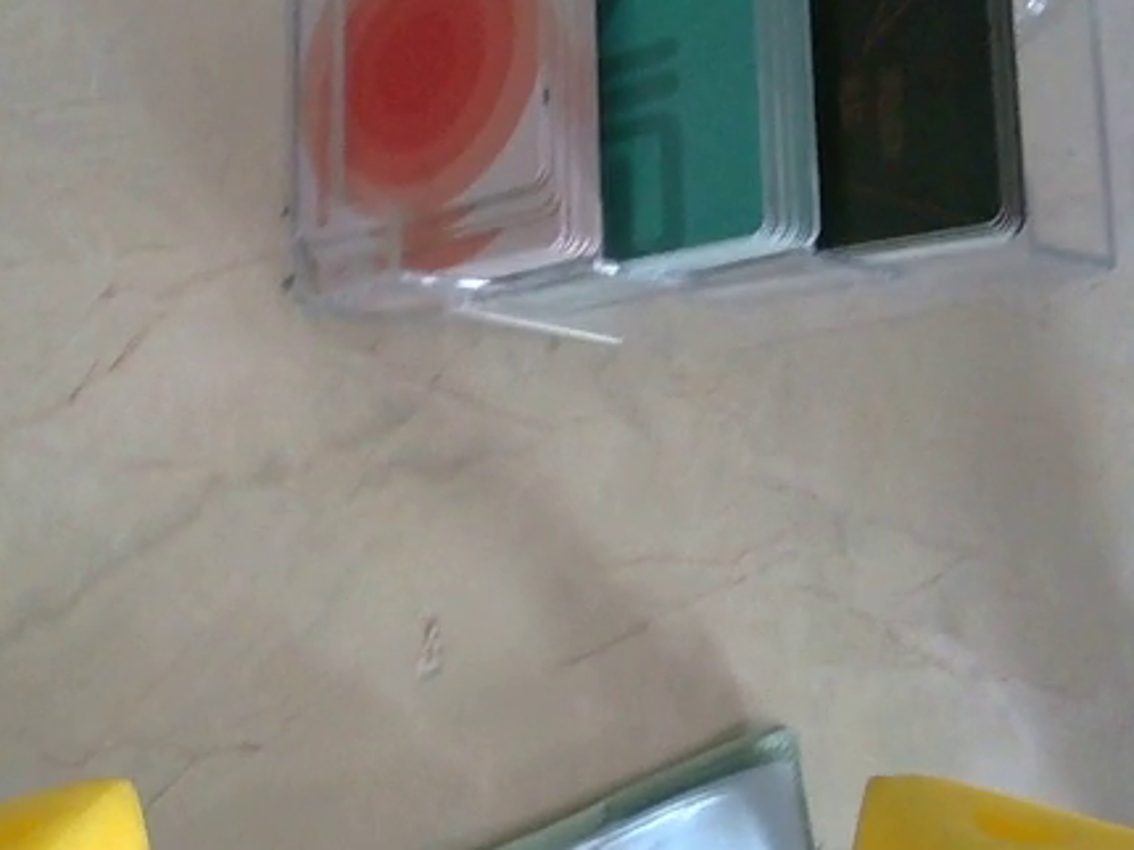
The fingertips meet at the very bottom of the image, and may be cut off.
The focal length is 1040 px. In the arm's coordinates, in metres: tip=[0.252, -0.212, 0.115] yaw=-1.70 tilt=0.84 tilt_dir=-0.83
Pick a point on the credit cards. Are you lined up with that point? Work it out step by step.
Credit cards: at (457, 69)
Spot straight below the gripper: (154, 729)
Offset right in the picture ≈ 0.030 m
Offset up in the picture ≈ 0.107 m
Picture right, in the arm's axes = (cos(yaw), sin(yaw)) = (cos(-1.70), sin(-1.70)) = (-0.129, -0.992)
Picture up, in the arm's axes = (-sin(yaw), cos(yaw)) = (0.992, -0.129)
Move = offset right * picture right + offset up * picture up = 0.030 * (-0.129, -0.992) + 0.107 * (0.992, -0.129) = (0.102, -0.044) m
Target = tip + move = (0.252, -0.212) + (0.102, -0.044) = (0.354, -0.256) m
Distance to move = sqrt(0.102^2 + (-0.044)^2) = 0.111 m
Lined up (within 0.02 m)? 0.111 >= 0.02, so no
